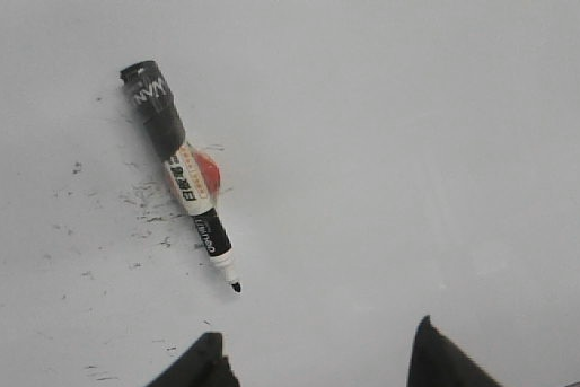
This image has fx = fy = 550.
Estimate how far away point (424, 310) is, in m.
0.40
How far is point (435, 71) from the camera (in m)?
0.32
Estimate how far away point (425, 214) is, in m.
0.36
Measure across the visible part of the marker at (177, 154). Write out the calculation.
Actual size ≈ 13.3 cm
Edge pixels: (135, 65), (240, 283)
Size in the image = √((240 − 135)² + (283 − 65)²) = 242 px
